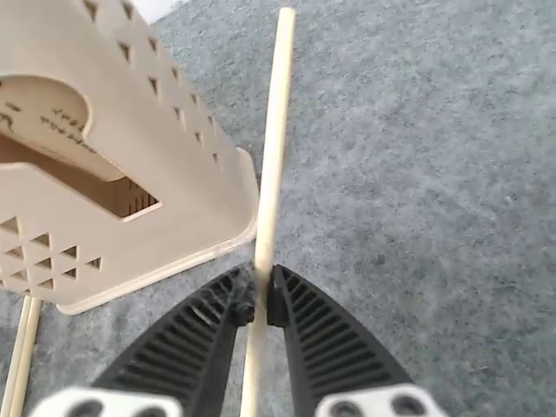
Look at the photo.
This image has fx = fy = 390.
What distance is point (65, 240) from the camera at? Roughly is fine. Write numbers in words. Answer: Nineteen centimetres
What distance is point (443, 298) from the camera at? Roughly is fine. Write numbers in words. Answer: Sixteen centimetres
What distance is point (74, 261) from the camera at? Roughly is fine. Write numbers in words. Answer: Twenty centimetres
